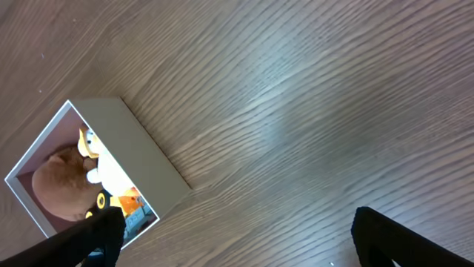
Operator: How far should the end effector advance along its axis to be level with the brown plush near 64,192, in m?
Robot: Approx. 0.213 m.
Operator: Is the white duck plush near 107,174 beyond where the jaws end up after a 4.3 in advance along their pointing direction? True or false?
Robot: true
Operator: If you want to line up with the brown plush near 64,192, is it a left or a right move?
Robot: Pretty sure it's left.
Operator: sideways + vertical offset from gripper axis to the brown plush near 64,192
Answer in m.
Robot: The sideways and vertical offset from the gripper's axis to the brown plush near 64,192 is 0.256 m left and 0.158 m down.
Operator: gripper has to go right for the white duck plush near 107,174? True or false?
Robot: false
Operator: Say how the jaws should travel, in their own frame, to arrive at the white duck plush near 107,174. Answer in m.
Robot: It's 0.179 m left, 0.121 m down and 0.207 m forward.
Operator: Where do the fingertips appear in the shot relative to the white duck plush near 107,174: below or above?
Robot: The fingertips appear below the white duck plush near 107,174 in the shot.
